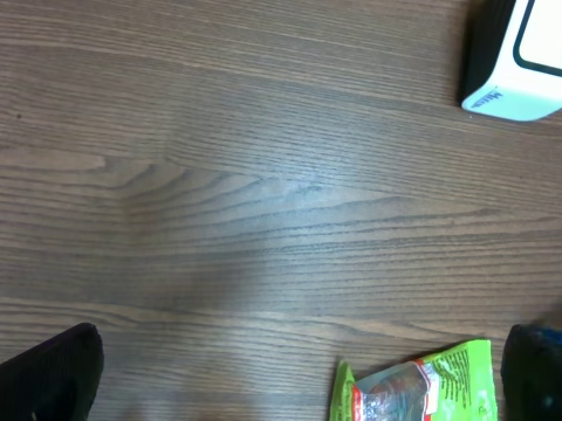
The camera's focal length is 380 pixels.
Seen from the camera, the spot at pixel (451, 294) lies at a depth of 368 millimeters.
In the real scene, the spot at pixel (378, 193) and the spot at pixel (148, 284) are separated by 223 millimeters, point to point.
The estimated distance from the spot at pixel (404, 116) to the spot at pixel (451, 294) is 181 millimeters.
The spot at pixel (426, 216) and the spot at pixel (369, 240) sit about 63 millimeters from each other.
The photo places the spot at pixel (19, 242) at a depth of 314 millimeters.
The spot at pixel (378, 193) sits 359 millimeters from the camera.
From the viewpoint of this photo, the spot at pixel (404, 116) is 364 millimeters away.
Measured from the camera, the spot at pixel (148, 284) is 328 millimeters away.
